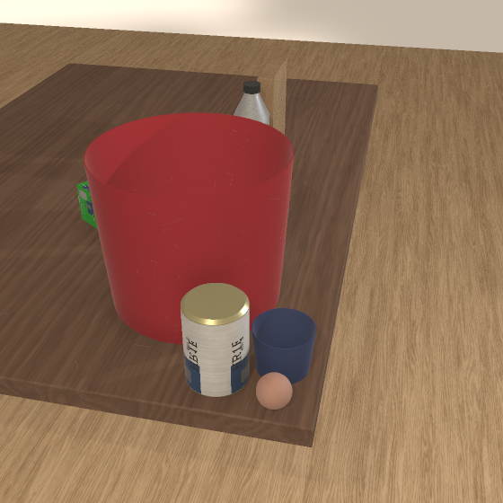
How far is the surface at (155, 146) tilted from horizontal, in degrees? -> 87
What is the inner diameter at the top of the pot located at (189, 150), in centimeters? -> 25
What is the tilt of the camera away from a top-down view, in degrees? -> 58
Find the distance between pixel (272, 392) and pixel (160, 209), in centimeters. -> 23
